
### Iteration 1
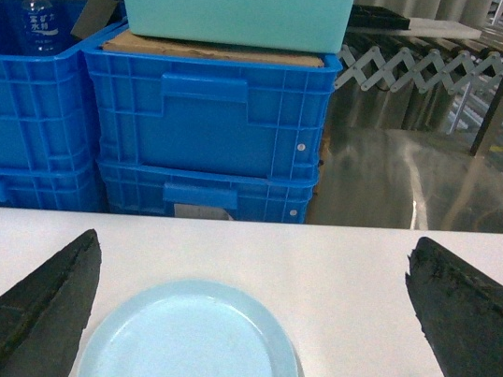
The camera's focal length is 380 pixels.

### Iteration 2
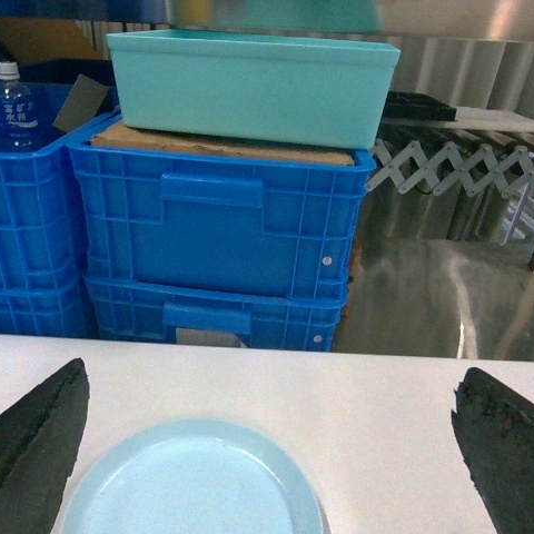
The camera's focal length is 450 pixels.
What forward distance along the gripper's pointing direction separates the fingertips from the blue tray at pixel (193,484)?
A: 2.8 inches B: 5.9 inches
B

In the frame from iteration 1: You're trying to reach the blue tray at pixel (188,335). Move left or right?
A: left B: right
A

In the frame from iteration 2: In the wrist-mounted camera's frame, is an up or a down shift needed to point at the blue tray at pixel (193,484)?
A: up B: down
B

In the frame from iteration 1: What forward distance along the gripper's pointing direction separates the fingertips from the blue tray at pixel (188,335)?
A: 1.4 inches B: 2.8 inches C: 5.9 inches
C

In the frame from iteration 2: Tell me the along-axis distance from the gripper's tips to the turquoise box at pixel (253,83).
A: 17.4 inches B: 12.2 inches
A

